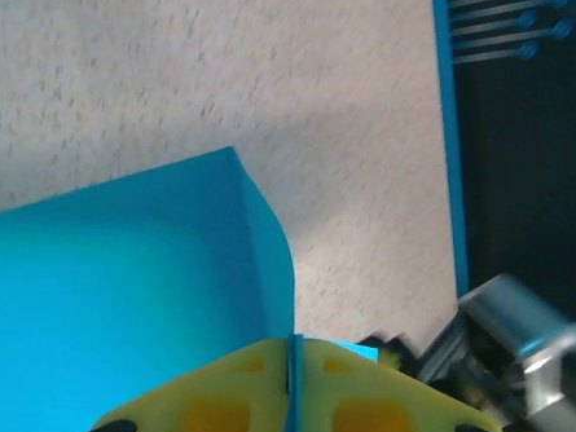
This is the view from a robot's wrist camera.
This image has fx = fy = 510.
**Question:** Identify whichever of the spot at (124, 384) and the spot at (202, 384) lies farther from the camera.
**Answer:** The spot at (124, 384).

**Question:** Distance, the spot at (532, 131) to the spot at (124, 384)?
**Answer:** 57.8 centimeters.

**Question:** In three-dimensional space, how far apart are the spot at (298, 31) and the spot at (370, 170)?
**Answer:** 16.2 centimeters.

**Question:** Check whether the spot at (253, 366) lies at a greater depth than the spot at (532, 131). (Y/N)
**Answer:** N.

